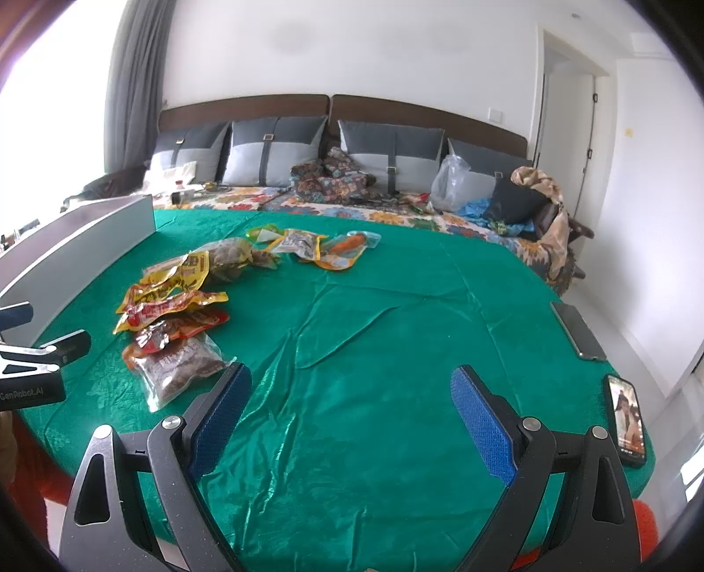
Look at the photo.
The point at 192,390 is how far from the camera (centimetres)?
Relative to the camera, the point at 192,390 sits at a depth of 21.7 centimetres.
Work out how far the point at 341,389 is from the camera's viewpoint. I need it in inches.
From the lens, the point at 341,389 is about 9.8 inches away.
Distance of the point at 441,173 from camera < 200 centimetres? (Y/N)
Y
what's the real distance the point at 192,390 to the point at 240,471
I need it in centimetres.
distance from the point at 192,390 to the point at 240,471 is roughly 9.5 centimetres
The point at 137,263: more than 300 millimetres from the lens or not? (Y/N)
Y
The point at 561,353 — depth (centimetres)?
The z-distance from the camera to the point at 561,353 is 31.0 centimetres.
